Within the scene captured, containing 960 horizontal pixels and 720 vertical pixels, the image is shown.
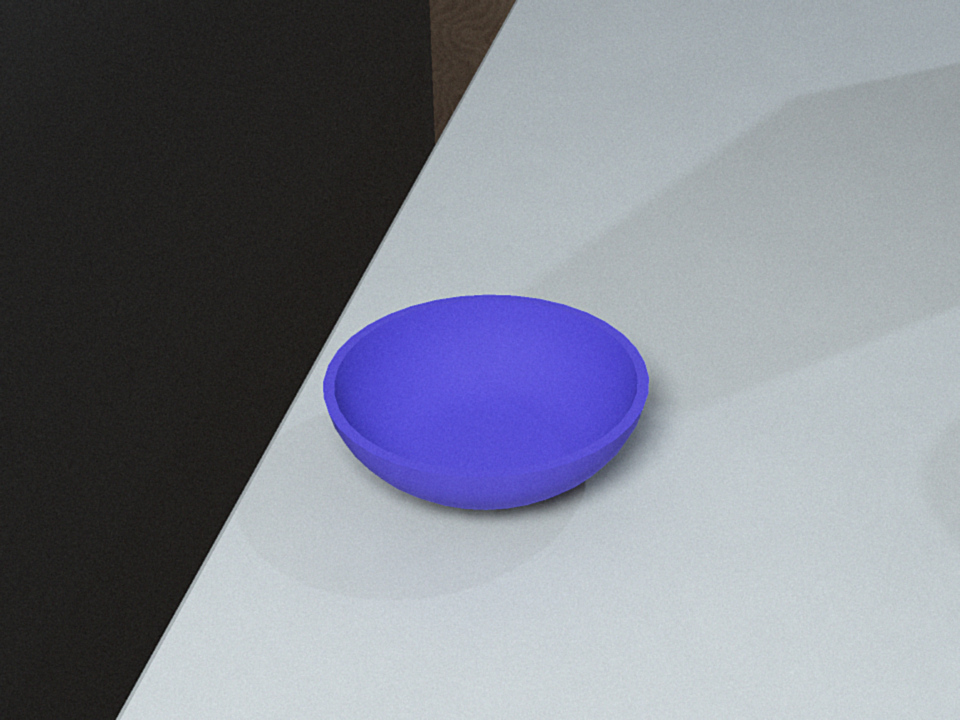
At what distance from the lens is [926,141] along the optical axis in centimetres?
65.9

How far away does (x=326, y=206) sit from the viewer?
3.306ft

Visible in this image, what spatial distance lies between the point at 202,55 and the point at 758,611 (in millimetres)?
443

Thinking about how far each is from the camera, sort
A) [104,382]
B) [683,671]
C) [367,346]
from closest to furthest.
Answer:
[683,671] < [367,346] < [104,382]

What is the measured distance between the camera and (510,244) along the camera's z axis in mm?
605

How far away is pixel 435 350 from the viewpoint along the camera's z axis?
0.527 m

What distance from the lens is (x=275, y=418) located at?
0.960 m

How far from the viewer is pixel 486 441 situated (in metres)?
0.508

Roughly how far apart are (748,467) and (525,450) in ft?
0.197

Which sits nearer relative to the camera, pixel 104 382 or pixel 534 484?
pixel 534 484

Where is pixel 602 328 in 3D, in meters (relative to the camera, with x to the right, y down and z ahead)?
(0.034, -0.009, 0.513)

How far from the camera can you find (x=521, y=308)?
0.526m

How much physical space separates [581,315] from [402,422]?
58mm

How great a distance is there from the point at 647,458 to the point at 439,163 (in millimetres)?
185

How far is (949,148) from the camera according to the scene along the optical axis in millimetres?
654

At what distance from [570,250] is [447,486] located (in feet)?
0.519

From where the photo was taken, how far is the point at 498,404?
52.2 centimetres

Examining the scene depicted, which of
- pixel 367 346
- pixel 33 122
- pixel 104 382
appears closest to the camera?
pixel 367 346

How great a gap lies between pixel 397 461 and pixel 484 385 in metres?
0.069

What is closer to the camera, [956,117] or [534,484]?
[534,484]

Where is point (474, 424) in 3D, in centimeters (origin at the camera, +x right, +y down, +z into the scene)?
(-0.2, 1.8, 51.5)

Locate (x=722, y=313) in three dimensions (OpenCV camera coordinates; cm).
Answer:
(7.3, -1.4, 56.7)
